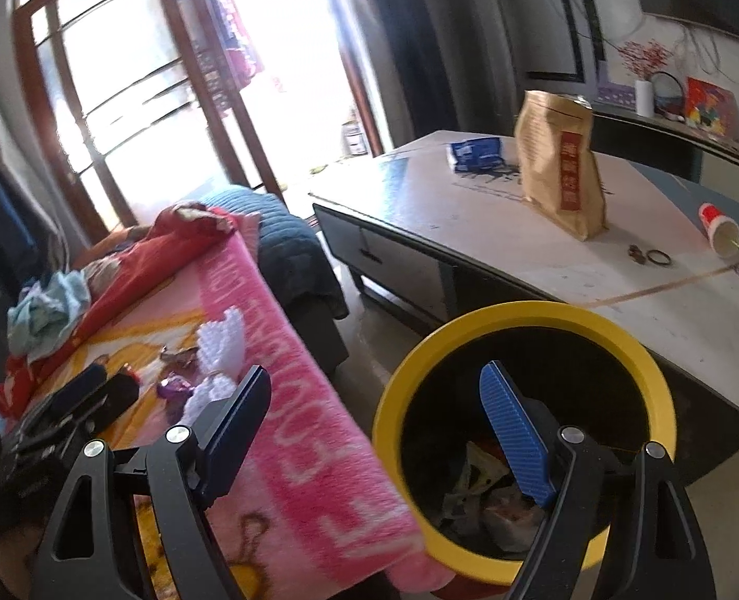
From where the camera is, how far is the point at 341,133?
273.6 centimetres

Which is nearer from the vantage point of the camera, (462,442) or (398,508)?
(398,508)

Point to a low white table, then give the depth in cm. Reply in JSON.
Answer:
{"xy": [476, 219], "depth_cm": 62.6}

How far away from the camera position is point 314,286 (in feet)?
2.472

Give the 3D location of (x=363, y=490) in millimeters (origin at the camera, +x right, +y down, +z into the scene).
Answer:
(-4, 122, 180)

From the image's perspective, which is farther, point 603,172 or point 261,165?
point 261,165

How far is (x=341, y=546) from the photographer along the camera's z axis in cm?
15.1

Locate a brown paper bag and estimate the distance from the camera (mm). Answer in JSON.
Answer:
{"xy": [562, 162], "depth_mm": 425}

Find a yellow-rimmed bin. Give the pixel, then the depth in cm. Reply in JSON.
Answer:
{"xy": [528, 318], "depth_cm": 30.6}

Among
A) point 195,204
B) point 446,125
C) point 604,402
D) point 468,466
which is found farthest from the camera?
point 446,125

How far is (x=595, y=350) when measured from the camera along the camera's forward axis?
0.876 ft

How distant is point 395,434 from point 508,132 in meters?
2.087

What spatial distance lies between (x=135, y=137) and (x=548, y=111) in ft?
5.638

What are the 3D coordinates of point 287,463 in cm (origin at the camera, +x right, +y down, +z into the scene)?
(-5.9, 11.7, 20.4)

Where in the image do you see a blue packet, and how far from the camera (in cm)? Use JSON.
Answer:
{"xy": [476, 152], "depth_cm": 79.9}

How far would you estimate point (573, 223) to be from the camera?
48.7 cm

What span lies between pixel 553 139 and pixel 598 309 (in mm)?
282

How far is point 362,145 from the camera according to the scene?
2750mm

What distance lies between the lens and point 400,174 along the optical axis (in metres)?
0.937

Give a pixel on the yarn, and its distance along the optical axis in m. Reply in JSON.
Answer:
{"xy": [221, 344], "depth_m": 0.277}

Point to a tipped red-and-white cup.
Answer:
(719, 227)

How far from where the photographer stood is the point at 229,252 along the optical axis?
510mm

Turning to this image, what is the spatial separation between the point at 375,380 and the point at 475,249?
1.843 ft
